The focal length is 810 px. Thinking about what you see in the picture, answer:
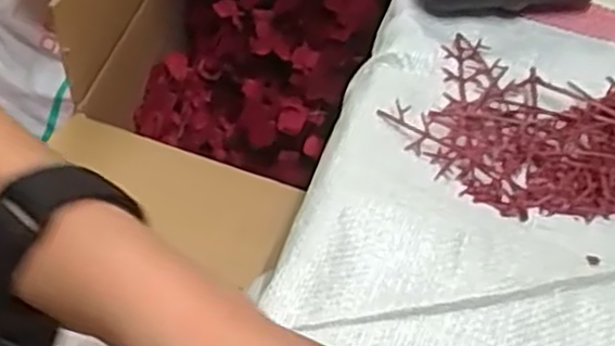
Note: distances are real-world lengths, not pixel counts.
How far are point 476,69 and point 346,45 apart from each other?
0.329m

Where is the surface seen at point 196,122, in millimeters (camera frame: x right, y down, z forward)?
(-122, -56, 877)

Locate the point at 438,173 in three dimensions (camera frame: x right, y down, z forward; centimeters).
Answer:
(6.6, 0.0, 42.1)

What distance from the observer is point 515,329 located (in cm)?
37.4

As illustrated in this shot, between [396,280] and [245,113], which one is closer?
[396,280]

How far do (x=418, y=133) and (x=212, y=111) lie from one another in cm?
47.8

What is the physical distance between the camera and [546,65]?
1.526 ft

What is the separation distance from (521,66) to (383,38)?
78mm

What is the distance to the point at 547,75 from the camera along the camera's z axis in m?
0.455

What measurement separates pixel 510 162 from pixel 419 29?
0.331 ft

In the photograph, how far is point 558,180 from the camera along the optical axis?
1.383 feet

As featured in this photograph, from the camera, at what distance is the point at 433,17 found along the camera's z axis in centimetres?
48.7

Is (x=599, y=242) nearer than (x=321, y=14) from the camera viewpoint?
Yes

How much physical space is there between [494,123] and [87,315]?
270 mm

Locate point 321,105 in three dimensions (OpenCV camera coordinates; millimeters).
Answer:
(12, -63, 765)

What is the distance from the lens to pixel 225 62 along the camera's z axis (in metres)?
0.849

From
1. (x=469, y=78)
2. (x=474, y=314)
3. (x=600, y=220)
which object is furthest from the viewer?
(x=469, y=78)

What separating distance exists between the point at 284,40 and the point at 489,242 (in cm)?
47.9

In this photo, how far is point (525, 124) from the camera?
0.438m

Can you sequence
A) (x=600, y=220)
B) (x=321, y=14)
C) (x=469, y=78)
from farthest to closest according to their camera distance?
(x=321, y=14) > (x=469, y=78) > (x=600, y=220)

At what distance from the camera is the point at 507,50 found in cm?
47.5

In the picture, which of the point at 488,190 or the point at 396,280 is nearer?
the point at 396,280

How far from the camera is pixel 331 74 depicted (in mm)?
782
